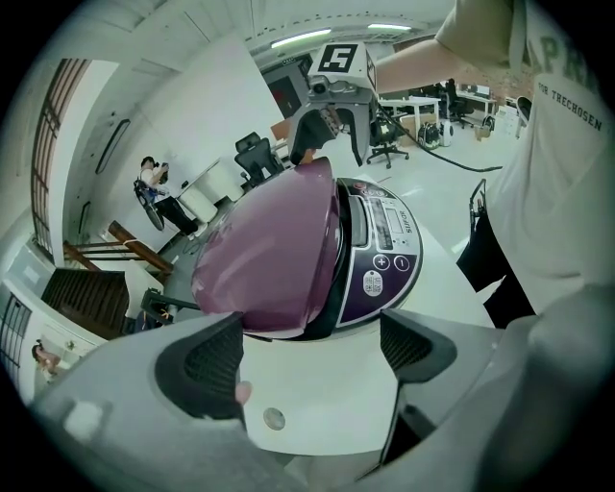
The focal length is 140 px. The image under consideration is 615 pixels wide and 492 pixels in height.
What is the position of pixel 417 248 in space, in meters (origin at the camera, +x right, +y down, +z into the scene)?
(0.111, 0.007, 0.128)

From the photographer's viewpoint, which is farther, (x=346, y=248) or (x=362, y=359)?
(x=362, y=359)

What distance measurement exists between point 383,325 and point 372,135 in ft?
7.30

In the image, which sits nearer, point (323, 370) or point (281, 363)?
point (323, 370)

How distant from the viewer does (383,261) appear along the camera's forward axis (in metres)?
0.12

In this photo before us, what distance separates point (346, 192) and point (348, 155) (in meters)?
2.80

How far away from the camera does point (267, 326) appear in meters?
0.09

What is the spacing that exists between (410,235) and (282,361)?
0.36 meters

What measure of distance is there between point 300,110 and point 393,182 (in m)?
1.81

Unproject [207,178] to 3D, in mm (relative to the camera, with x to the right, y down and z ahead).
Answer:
(-1856, -1150, 2175)

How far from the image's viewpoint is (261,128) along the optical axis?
200.4cm

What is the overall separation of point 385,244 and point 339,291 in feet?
0.21

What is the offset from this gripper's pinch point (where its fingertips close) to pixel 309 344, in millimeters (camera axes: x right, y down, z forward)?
(-7, 176, 172)

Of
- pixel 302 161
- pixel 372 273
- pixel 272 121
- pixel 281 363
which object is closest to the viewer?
pixel 372 273

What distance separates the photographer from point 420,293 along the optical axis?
0.26 m

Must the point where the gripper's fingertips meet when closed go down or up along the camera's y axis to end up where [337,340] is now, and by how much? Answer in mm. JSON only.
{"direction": "down", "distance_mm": 157}

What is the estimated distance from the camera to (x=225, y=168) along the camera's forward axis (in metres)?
2.06

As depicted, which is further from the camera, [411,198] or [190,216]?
[190,216]

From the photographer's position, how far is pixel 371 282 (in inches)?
4.54

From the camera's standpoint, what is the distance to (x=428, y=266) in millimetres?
283

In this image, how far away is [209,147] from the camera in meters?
1.92

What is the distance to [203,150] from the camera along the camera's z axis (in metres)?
1.92

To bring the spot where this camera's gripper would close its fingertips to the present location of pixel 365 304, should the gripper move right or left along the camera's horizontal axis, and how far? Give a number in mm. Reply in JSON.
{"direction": "right", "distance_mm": 38}

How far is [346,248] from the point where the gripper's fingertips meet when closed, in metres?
0.06

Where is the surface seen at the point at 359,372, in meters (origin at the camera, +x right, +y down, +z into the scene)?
(0.097, 0.254, 0.215)

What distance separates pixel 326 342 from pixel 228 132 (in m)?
2.94

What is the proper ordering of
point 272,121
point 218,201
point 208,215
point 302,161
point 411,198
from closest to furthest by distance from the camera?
point 302,161 → point 411,198 → point 272,121 → point 208,215 → point 218,201
